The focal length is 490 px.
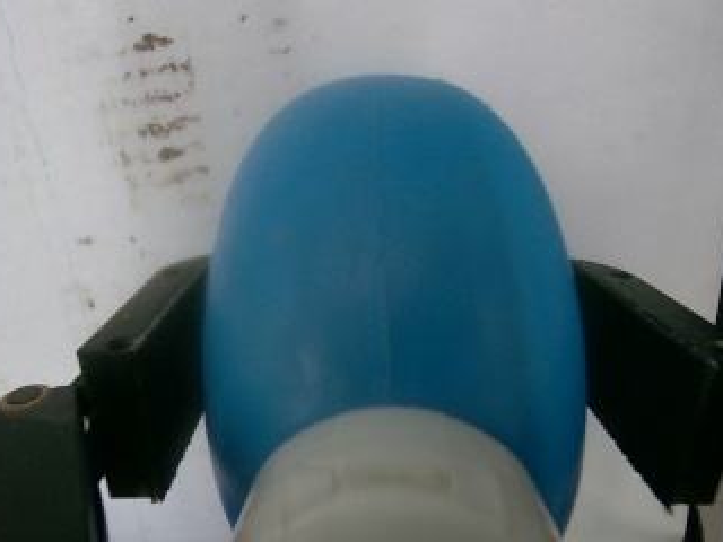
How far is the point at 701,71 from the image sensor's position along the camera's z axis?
198 mm

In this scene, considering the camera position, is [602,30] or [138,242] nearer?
[602,30]

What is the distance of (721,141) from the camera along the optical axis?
0.205 metres

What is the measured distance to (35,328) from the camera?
24.0 cm

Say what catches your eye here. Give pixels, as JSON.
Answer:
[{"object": "bottle", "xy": [387, 260]}, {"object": "white cap", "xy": [394, 475]}]

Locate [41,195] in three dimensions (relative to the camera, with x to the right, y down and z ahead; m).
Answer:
(-0.148, -0.035, 0.220)

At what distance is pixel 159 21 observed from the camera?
0.646 ft

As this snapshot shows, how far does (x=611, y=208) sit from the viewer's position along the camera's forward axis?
21.5 centimetres

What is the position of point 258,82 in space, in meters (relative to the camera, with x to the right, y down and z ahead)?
(-0.043, -0.079, 0.203)

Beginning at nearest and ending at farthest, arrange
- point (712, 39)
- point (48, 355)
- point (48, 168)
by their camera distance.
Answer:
point (712, 39)
point (48, 168)
point (48, 355)

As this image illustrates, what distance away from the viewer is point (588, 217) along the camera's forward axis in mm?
216

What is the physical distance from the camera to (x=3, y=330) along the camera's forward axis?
24.1 centimetres

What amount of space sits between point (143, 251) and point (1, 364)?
0.347ft

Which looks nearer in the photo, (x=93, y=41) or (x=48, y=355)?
(x=93, y=41)

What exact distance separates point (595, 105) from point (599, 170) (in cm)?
2.7

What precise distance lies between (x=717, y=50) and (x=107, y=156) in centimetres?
25.5

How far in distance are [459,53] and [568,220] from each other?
85 mm

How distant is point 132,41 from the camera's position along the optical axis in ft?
0.654
